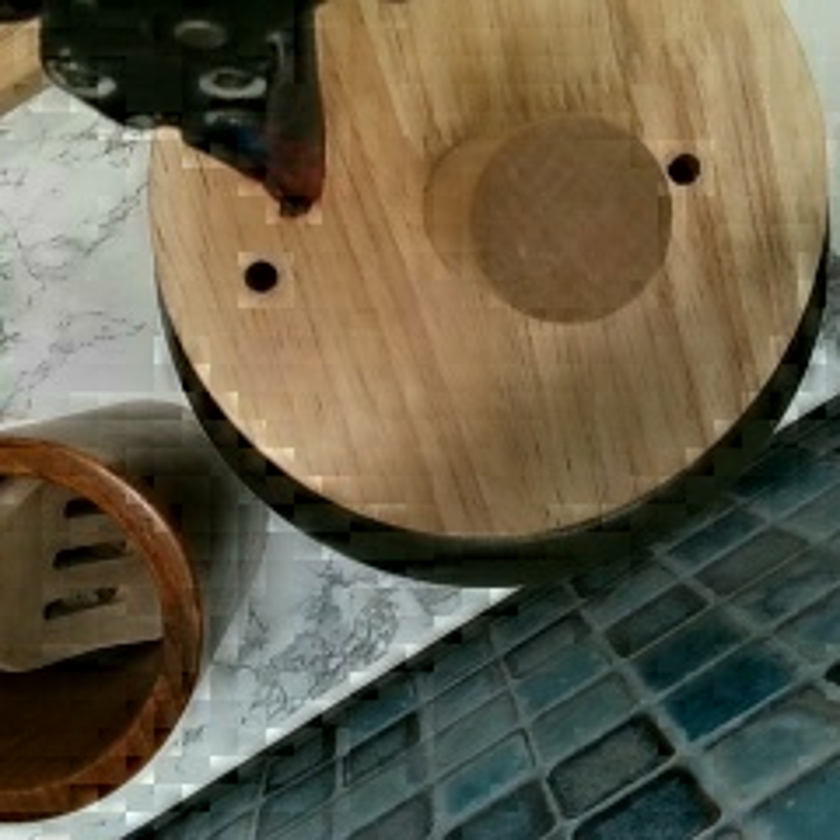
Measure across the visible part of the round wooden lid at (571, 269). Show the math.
True size ≈ 14.2 cm
Edges: (159, 269), (817, 269)
Apparent size = 817 − 159 = 658 px
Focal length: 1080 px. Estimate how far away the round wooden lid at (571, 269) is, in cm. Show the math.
Depth = focal length × true size ÷ apparent size = 1080 × 14.2 ÷ 658 = 23.3 cm
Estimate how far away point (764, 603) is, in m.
0.302
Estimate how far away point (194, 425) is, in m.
0.366
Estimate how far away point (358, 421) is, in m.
0.235
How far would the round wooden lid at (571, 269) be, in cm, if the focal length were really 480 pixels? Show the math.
Depth = focal length × true size ÷ apparent size = 480 × 14.2 ÷ 658 = 10.4 cm
